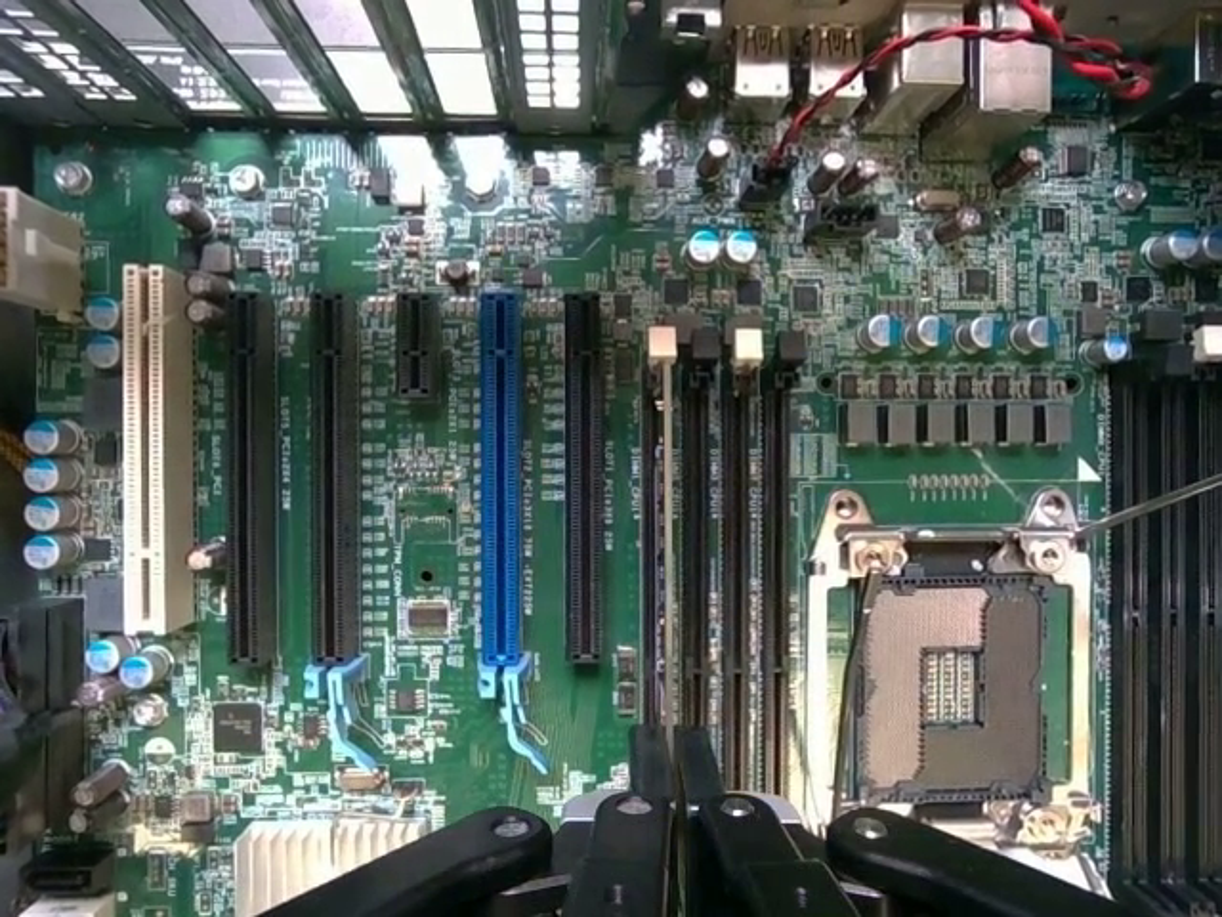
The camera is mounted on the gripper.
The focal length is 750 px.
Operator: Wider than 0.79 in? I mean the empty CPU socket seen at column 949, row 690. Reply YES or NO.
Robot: YES.
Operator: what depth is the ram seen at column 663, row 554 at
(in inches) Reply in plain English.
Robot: Estimated at 7.5 in.
